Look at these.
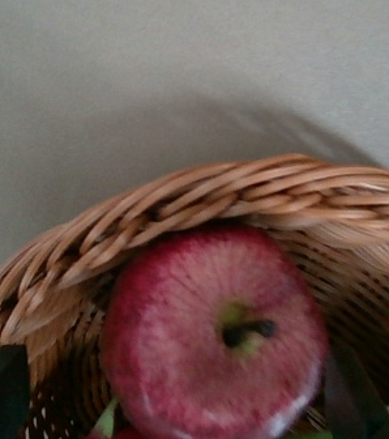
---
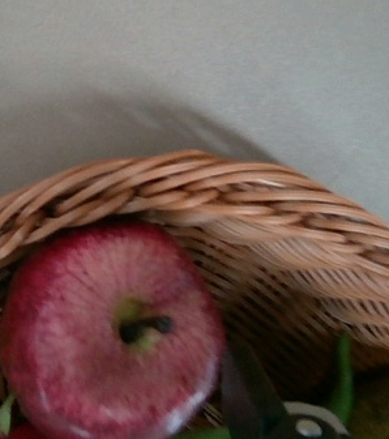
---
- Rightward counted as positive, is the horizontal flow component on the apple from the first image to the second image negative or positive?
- negative
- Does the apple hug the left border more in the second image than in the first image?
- yes
